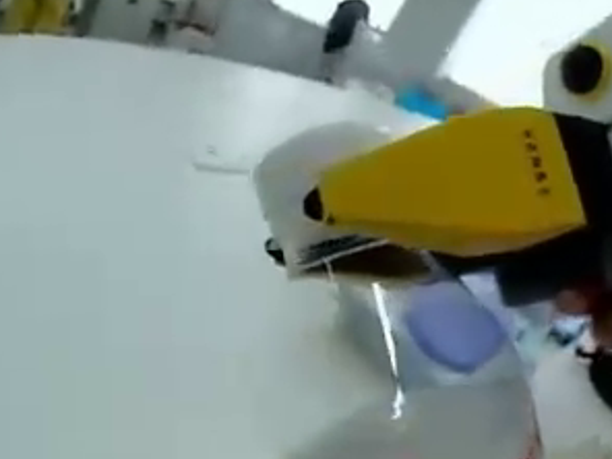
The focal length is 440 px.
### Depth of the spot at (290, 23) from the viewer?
1617 millimetres

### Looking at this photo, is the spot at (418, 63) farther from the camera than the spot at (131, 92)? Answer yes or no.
yes

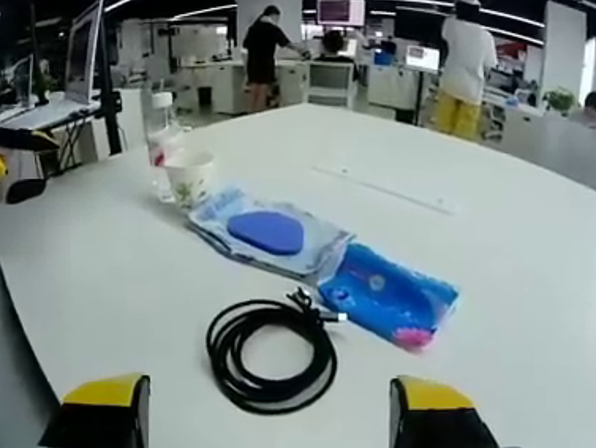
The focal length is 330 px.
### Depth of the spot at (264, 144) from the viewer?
806 millimetres

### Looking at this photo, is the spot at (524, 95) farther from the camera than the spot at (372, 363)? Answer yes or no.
yes

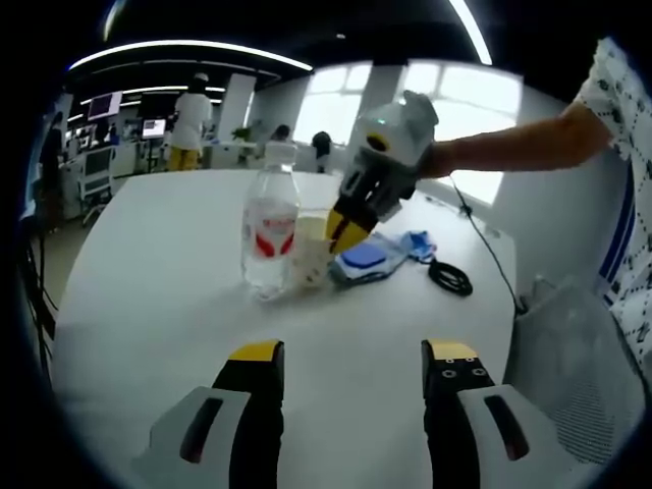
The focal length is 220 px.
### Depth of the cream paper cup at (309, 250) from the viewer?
257 millimetres

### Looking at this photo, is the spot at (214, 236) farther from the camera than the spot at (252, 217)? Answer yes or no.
yes

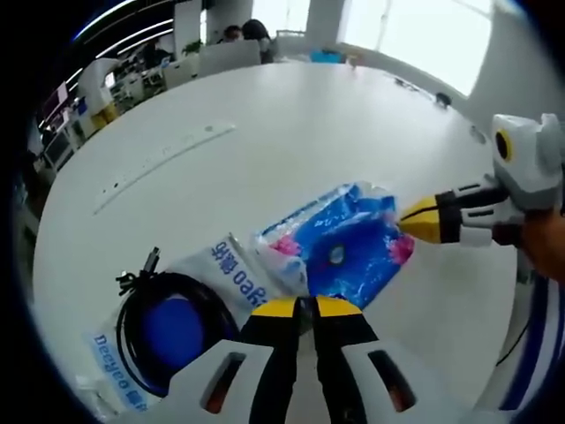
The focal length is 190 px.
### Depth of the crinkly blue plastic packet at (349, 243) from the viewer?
158 millimetres

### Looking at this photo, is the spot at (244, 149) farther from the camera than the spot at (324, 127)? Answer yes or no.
no

